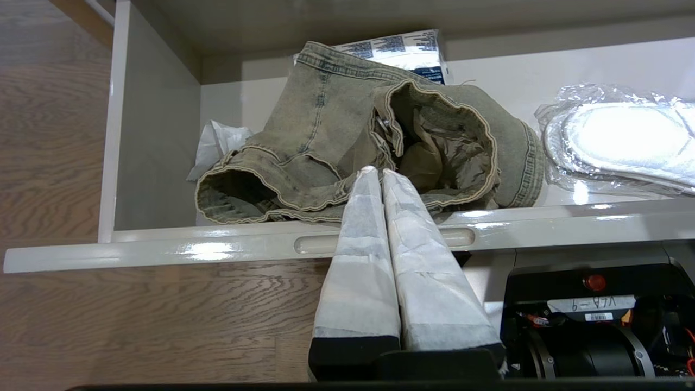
[request] At what distance from the camera does the denim at (336, 141) appear in inches? Leave out the unit.
[reply] 16.9
[request] At what distance from the camera does the surface at (535, 263) appear in inches? Leave out the unit.
[reply] 22.3
[request] At what distance from the camera does the surface at (342, 27) appear in inches? Leave out the unit.
[reply] 18.4
[request] At what distance from the camera does the surface at (146, 15) appear in inches? Leave out the unit.
[reply] 15.1
[request] At what distance from the camera does the surface at (113, 168) appear in inches? Leave out the unit.
[reply] 13.5
[request] At what distance from the camera does the surface at (535, 162) appear in inches? Leave out the unit.
[reply] 15.8
[request] Which has the larger distance to the camera, the surface at (89, 304) or the surface at (139, 163)?
[reply] surface at (89, 304)
[request] Please compute the straight-line distance between the denim at (336, 141) and the surface at (89, 304). Measure in inches. Leave out the unit.
[reply] 33.2
